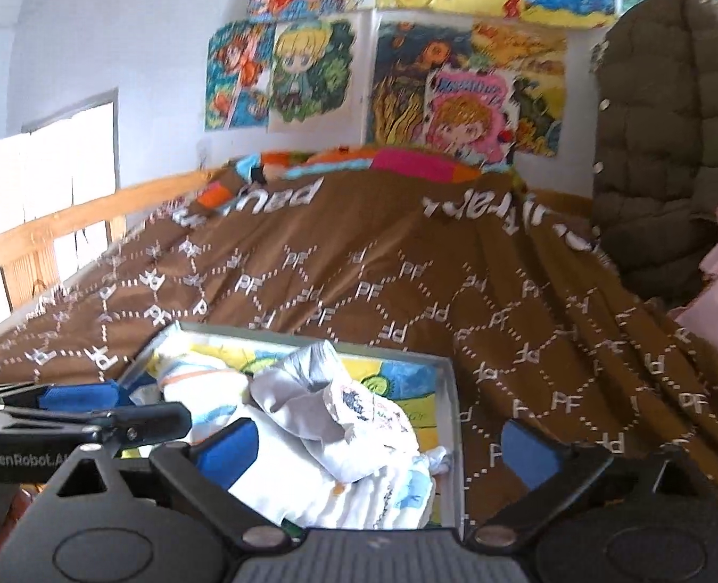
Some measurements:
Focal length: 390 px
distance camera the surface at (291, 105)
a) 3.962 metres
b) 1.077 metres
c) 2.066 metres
b)
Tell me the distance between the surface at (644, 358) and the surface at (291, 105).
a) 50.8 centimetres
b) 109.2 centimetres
b)
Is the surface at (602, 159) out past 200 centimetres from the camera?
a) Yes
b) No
b)
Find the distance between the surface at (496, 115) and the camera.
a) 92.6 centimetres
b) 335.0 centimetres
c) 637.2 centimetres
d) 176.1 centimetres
a)
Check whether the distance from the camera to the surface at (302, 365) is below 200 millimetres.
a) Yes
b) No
b)
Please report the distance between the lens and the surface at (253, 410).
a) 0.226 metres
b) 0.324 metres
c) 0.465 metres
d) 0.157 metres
b)
